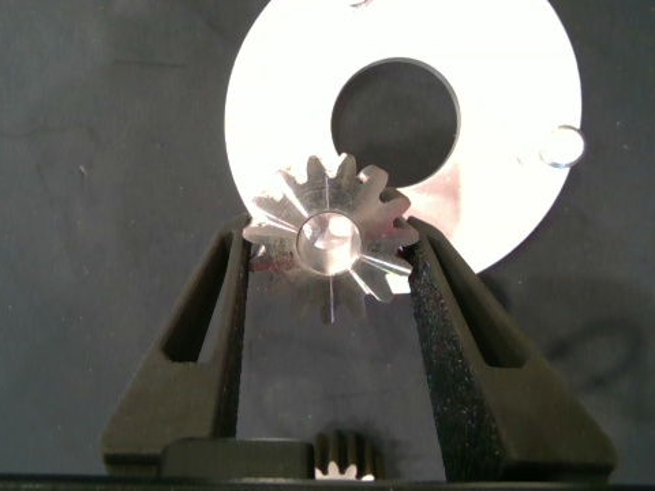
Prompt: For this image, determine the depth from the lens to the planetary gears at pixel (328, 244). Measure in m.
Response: 0.108m.

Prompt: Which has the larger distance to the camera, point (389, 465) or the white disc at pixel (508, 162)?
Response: Point (389, 465).

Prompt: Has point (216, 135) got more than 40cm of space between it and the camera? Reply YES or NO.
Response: NO.

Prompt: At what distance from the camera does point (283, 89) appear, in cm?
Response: 17.6cm.

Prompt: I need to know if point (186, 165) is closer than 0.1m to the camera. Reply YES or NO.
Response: NO.

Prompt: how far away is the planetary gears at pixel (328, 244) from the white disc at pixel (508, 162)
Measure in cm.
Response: 10.5cm.

